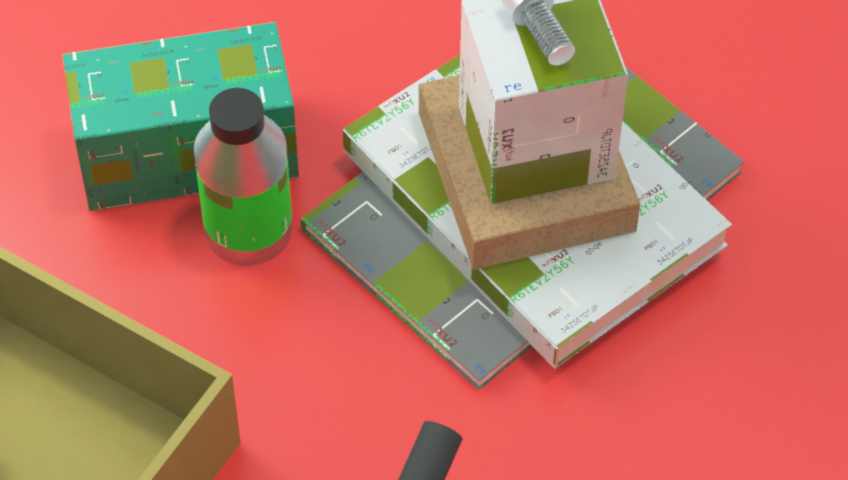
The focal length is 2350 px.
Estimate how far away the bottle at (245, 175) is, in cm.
131.7
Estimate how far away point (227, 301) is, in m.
1.358
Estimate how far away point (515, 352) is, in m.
1.333
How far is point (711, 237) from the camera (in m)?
1.343
